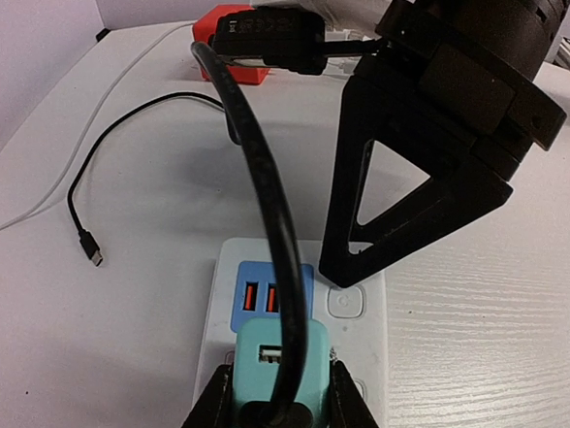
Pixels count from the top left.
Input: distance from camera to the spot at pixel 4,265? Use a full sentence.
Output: The spot at pixel 4,265 lies at roughly 18.1 centimeters from the camera.
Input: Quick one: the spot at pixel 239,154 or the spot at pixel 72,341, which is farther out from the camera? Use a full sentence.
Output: Between the spot at pixel 72,341 and the spot at pixel 239,154, the one lying at greater depth is the spot at pixel 239,154.
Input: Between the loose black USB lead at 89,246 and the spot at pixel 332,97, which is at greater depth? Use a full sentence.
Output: Of the loose black USB lead at 89,246 and the spot at pixel 332,97, the more remote from the camera is the spot at pixel 332,97.
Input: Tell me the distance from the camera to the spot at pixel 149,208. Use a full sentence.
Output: By my estimate, the spot at pixel 149,208 is 20.7 centimeters from the camera.
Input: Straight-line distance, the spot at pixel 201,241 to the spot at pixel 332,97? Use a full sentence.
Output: A straight line from the spot at pixel 201,241 to the spot at pixel 332,97 would be 16.5 centimeters long.
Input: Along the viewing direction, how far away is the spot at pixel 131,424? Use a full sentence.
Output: The range from the camera to the spot at pixel 131,424 is 12.9 centimeters.
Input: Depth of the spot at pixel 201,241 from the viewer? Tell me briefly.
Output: The spot at pixel 201,241 sits 19.1 centimeters from the camera.
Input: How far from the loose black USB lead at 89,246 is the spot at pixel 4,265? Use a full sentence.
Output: The distance of the spot at pixel 4,265 from the loose black USB lead at 89,246 is about 8.7 centimeters.
